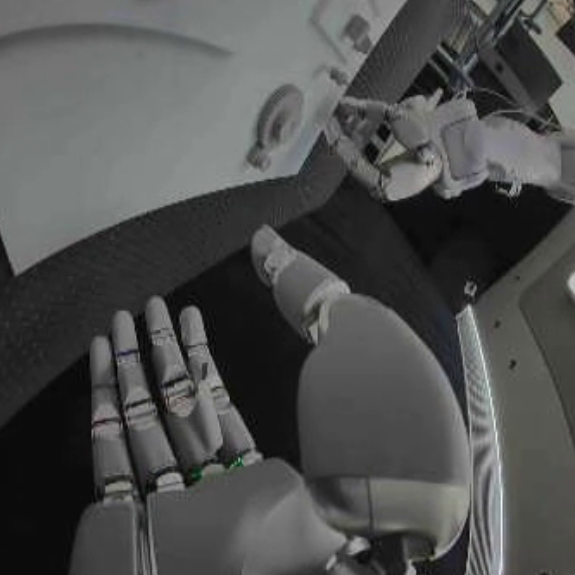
<question>So how far away from us is the spot at pixel (x=107, y=282) in this picture?</question>
<answer>It's 17.8 cm away.</answer>
<question>Please determine whether the spot at pixel (x=223, y=149) is closer to the camera than the spot at pixel (x=76, y=180).</question>
<answer>no</answer>
<question>Determine the distance from the spot at pixel (x=83, y=309) to the spot at pixel (x=223, y=149).</question>
<answer>Looks like 17.9 cm.</answer>
<question>Which object, the spot at pixel (x=287, y=213) or the spot at pixel (x=280, y=166), has more distance to the camera?</question>
<answer>The spot at pixel (x=287, y=213) is further.</answer>
<question>Of the spot at pixel (x=83, y=309) and the spot at pixel (x=144, y=259), which lies nearer to the camera?</question>
<answer>Going with the spot at pixel (x=83, y=309).</answer>
<question>Please estimate how far the spot at pixel (x=76, y=180) lies from the spot at pixel (x=287, y=213).</question>
<answer>Roughly 46.1 cm in a straight line.</answer>
